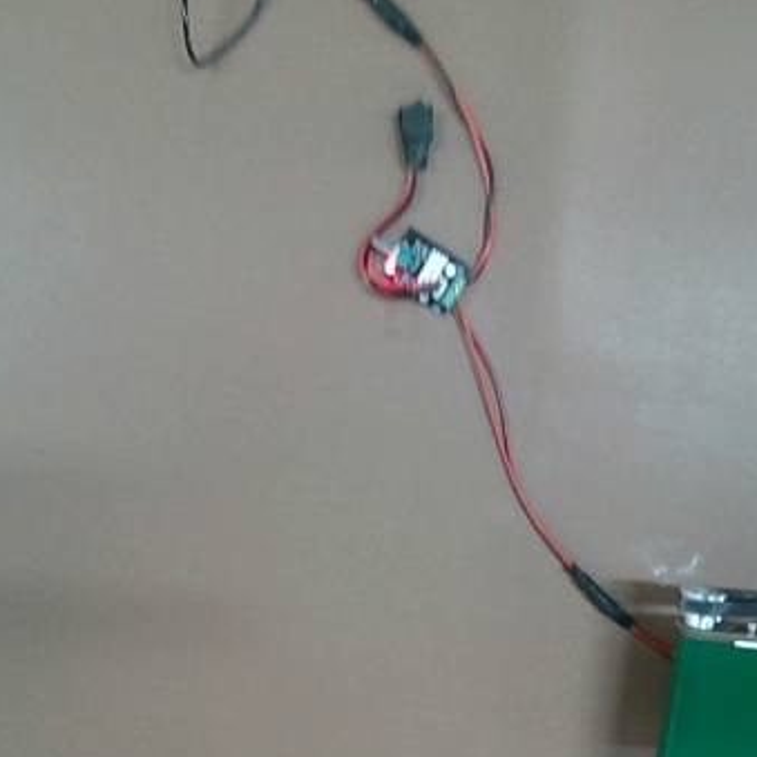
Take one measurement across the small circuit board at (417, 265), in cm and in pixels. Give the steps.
Real size ≈ 5.2 cm
Opposite edges: (390, 248), (460, 293)
Size in the image = √((460 - 390)² + (293 - 248)²) = 83 px
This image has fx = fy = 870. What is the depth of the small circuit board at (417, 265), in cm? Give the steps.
Depth = focal length × real size / size in the image = 870 × 5.2 / 83 = 54.5 cm
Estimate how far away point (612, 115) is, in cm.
54.3
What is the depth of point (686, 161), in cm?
54.8
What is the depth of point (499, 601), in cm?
58.9
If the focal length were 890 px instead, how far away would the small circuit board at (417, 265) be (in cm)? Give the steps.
Depth = focal length × real size / size in the image = 890 × 5.2 / 83 = 55.8 cm
